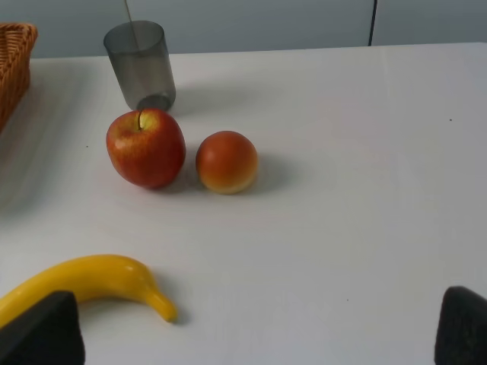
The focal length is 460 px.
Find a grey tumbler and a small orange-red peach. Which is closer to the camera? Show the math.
Grey tumbler: pixel (141, 64), depth ≈ 52.2 cm
Small orange-red peach: pixel (227, 161), depth ≈ 45.5 cm
Compare the depths: 45.5 < 52.2
Closer to the camera: small orange-red peach
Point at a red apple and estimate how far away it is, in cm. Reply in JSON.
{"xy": [146, 148], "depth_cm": 45.2}
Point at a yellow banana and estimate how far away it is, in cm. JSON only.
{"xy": [92, 282], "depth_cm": 39.1}
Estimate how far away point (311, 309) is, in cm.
39.5
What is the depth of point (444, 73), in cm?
59.3
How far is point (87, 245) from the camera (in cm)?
45.0
